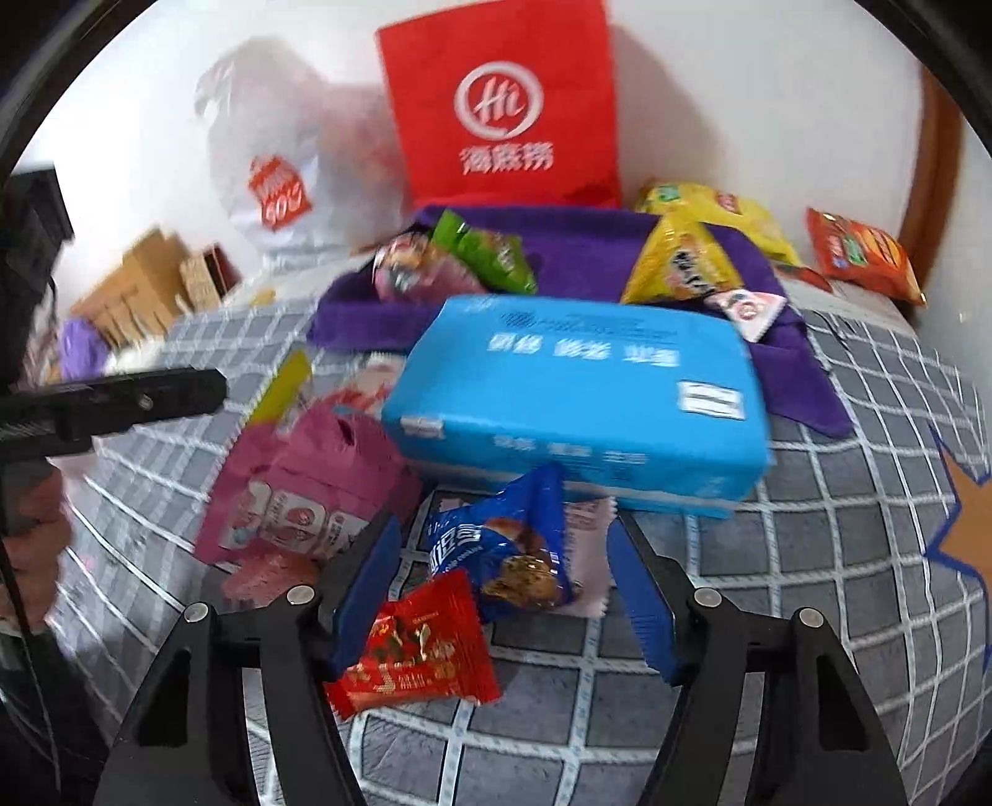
If someone blew on the blue tissue pack seen at 645,401 from the side facing away from the middle of the photo, which way would it drift in the image, left or right?
Options: left | right
left
If the image is read out row by row starting from the top, is the blue snack packet seen at 508,538 reached after the blue tissue pack seen at 645,401?
Options: no | yes
yes
